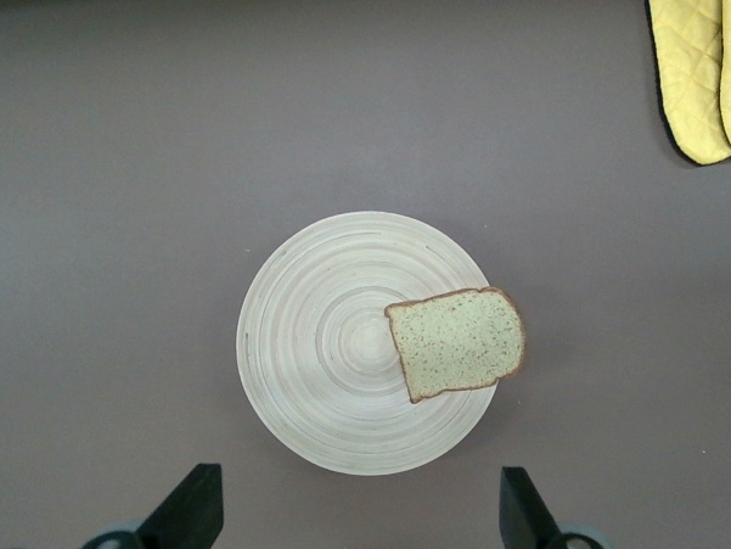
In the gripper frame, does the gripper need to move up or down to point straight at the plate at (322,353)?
Down.

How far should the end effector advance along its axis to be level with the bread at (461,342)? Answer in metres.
Around 0.349 meters.

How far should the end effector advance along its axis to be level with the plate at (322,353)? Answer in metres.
Around 0.386 meters.

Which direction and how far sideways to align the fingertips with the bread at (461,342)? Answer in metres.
Right: 0.084 meters.

